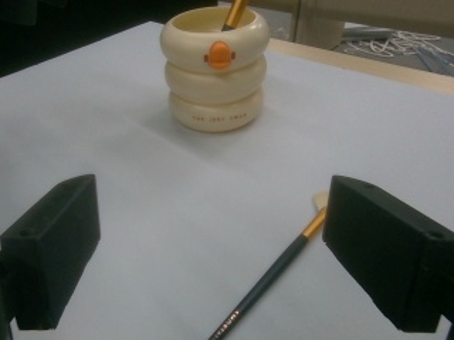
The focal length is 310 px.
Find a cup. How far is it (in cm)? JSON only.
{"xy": [214, 68], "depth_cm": 26.5}
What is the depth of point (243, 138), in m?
0.309
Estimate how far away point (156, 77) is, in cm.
42.7
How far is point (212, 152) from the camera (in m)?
0.297
